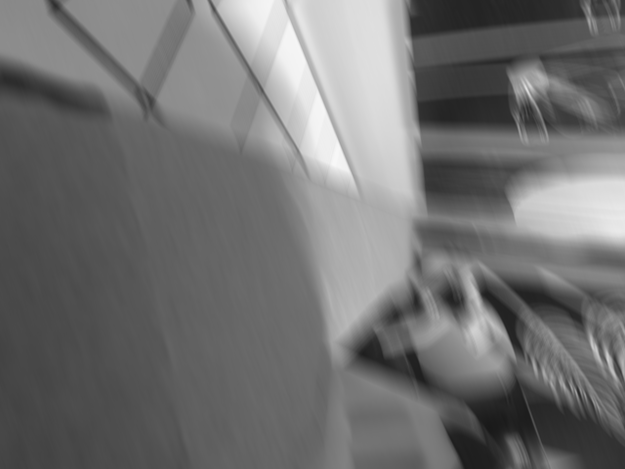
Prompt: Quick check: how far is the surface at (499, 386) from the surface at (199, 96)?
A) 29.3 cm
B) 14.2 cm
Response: A

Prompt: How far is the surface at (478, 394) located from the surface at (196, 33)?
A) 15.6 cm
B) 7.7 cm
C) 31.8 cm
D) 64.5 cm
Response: C

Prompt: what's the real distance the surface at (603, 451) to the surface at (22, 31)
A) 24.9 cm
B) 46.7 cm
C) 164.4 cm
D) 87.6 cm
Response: D

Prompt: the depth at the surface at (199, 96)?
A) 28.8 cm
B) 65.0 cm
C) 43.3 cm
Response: A

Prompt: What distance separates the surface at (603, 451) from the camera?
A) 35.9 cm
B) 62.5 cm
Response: B

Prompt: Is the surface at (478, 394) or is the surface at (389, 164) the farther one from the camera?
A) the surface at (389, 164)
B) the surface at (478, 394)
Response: A

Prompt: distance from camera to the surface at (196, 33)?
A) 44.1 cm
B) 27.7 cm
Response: B

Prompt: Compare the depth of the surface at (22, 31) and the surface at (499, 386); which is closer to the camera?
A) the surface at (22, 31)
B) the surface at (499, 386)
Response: A

